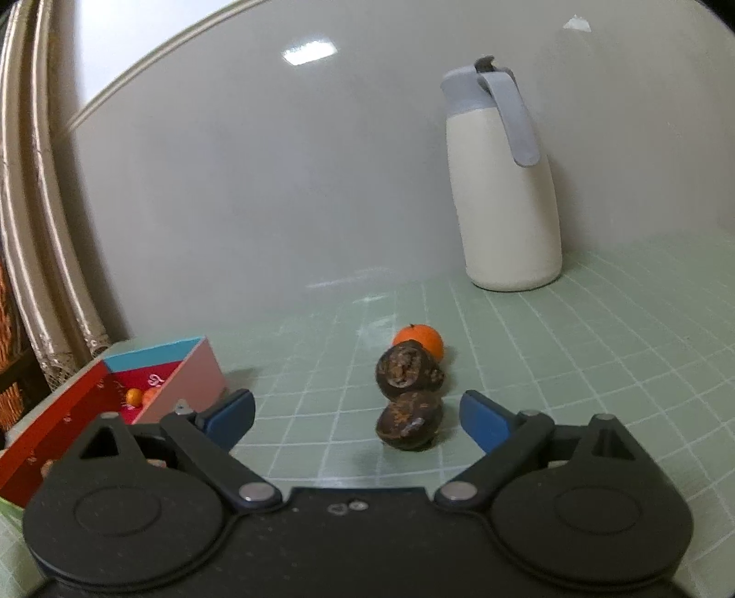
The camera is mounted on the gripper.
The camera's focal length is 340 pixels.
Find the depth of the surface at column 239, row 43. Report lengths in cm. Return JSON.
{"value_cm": 39.9}
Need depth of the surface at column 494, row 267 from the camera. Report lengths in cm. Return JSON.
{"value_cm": 35.7}
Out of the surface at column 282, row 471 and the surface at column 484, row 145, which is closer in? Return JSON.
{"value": "surface at column 282, row 471"}
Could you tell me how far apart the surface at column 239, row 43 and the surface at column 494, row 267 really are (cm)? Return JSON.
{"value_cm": 51.9}
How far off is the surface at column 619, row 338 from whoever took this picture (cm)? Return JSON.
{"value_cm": 22.1}
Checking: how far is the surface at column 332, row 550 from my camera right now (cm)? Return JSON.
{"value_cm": 4.3}
